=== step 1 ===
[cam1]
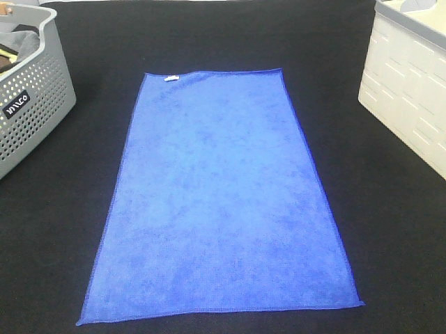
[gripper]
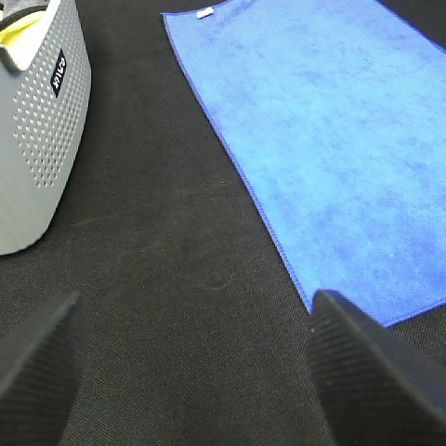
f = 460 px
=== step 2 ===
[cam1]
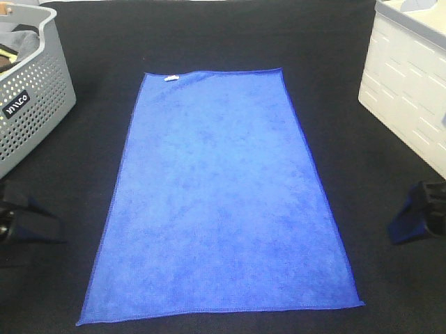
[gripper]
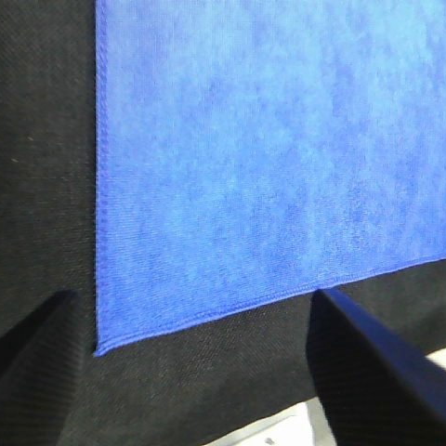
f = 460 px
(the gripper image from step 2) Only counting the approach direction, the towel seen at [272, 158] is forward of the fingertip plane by 6.5 inches.
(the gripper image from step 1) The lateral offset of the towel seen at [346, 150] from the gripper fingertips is 6.8 inches to the right.
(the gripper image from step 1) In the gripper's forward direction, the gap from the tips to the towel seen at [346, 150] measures 15.4 inches.
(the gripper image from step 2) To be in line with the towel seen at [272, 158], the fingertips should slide 1.9 inches to the right.
